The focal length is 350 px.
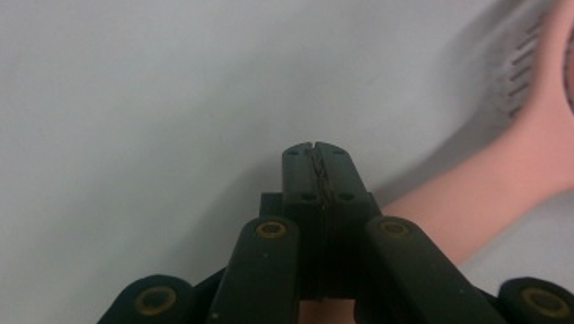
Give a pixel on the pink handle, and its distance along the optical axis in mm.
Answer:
(503, 168), 93 mm

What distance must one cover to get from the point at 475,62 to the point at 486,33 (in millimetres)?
11

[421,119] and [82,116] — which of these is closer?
[421,119]

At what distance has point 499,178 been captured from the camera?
0.094 m

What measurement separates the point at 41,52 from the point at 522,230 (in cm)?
19.9

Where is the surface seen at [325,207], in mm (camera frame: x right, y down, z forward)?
(8, 10, 79)

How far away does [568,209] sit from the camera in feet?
0.366

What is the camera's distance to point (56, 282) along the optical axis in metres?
0.135

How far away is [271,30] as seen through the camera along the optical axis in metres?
0.136

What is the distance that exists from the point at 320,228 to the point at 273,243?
0.014 m

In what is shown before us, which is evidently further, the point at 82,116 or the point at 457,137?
the point at 82,116

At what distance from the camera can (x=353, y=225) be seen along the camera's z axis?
7.9 centimetres

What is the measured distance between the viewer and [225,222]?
0.419 ft

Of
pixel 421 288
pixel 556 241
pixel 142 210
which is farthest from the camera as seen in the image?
pixel 142 210

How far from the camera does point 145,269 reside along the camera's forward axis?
13.0 centimetres

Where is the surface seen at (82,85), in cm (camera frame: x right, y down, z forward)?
(-8.6, -3.2, 14.6)

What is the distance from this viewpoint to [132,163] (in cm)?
13.7

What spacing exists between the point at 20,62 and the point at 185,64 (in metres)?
0.079
